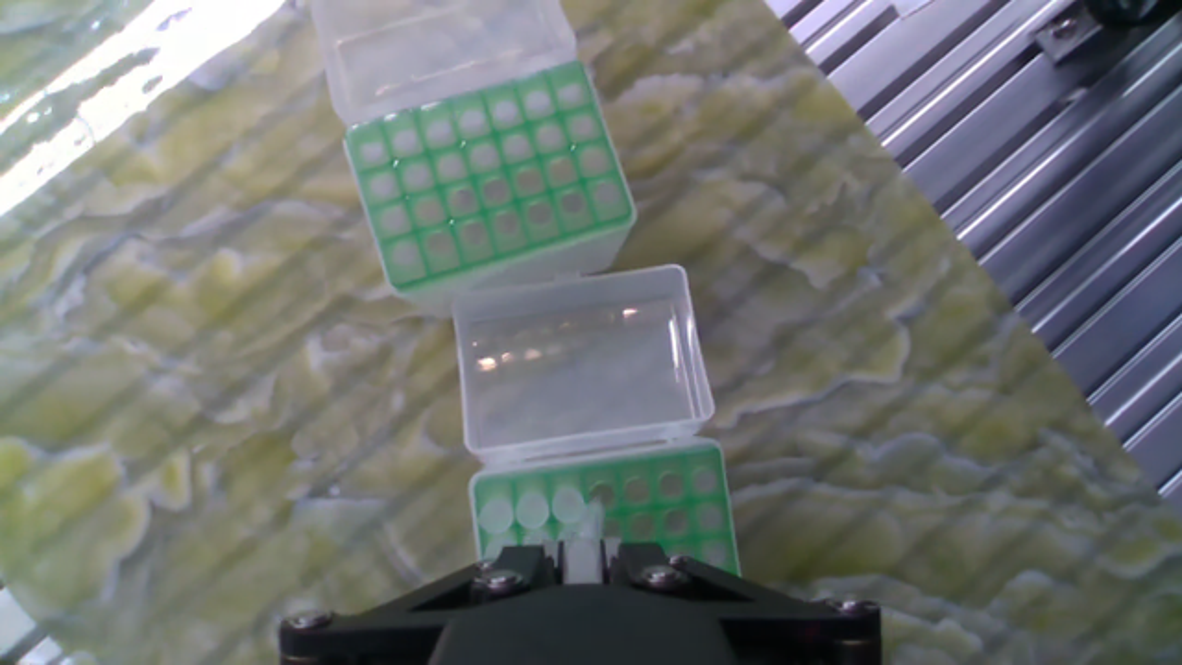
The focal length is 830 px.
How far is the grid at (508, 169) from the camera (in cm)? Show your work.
Actual size ~ 12.1 cm
Endpoints: (368, 213), (608, 139)
Size in pixels = sqrt((608 - 368)**2 + (213 - 139)**2) = 251 px
Distance = focal length * actual size / size in pixels = 830 * 12.1 / 251 = 40.0 cm
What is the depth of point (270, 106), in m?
0.532
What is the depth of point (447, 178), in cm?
40.2
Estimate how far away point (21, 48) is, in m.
0.524
